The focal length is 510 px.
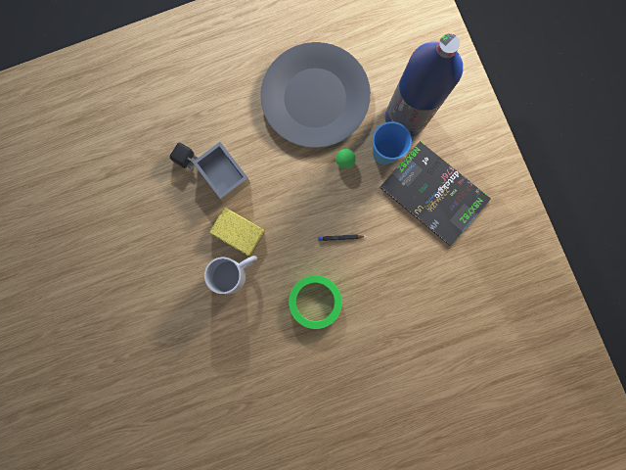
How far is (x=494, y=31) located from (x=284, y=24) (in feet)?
3.63

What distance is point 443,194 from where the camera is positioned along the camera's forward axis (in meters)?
1.05

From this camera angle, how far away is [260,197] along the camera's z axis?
105.3 cm

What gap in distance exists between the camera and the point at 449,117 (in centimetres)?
108.3

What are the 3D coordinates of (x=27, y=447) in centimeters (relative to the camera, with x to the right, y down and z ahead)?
(-56.5, 42.2, 98.1)

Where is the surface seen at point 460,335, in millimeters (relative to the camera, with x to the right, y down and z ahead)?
(287, 196, 1030)

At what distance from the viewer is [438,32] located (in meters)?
1.10

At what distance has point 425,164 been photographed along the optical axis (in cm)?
105.7

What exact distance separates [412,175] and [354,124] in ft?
0.51

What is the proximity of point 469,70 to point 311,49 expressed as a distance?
333 mm

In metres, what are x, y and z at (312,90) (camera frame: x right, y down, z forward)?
(-0.002, -0.302, 1.079)

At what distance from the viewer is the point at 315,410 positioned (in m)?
1.00

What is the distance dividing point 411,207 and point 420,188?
4.2cm

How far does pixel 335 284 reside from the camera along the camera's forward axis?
101.2 centimetres

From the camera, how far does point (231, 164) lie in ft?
3.47

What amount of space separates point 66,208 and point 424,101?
74.0 centimetres

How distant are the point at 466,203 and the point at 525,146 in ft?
3.09

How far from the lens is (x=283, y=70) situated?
1.07m
